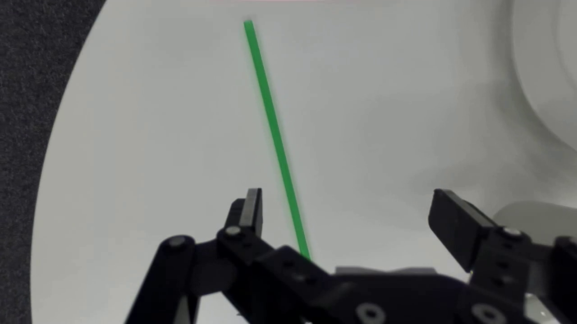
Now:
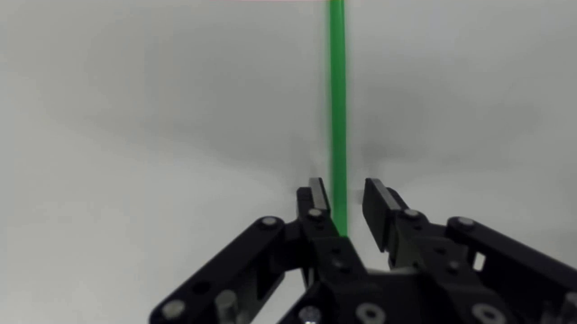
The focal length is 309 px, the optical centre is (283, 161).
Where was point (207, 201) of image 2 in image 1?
[211, 192]
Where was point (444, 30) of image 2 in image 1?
[328, 59]
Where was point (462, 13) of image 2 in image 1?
[337, 45]
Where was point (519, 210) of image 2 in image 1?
[401, 160]
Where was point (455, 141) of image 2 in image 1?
[349, 126]
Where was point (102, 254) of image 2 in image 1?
[162, 232]
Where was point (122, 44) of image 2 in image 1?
[143, 114]
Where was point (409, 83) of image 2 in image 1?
[313, 97]
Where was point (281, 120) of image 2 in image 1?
[241, 137]
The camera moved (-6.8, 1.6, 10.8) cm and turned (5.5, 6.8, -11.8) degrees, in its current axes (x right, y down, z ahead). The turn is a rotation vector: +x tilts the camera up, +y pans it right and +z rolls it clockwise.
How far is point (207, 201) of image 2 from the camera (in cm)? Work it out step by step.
In image 1: (211, 192)
Lens distortion: small
Without the rotation = (211, 192) rotated by (-5.5, -6.8, 11.8) degrees = (162, 204)
Parallax in x = 162 - 207 = -45 px
Pixels from centre = 162 - 283 = -121 px
Depth = (focal length * move right - pixels from centre * move ahead) / parallax = (309 * (-6.8) - (-121) * 10.8) / (-45) = (-2101.2 - (-1306.8)) / (-45) = -794.4 / (-45) = 17.7 cm
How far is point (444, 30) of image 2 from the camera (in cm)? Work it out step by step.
In image 1: (328, 59)
Lens distortion: small
Without the rotation = (328, 59) rotated by (-5.5, -6.8, 11.8) degrees = (307, 99)
Parallax in x = 307 - 444 = -137 px
Pixels from centre = 307 - 283 = 24 px
Depth = (focal length * move right - pixels from centre * move ahead) / parallax = (309 * (-6.8) - 24 * 10.8) / (-137) = (-2101.2 - 259.2) / (-137) = -2360.4 / (-137) = 17.2 cm
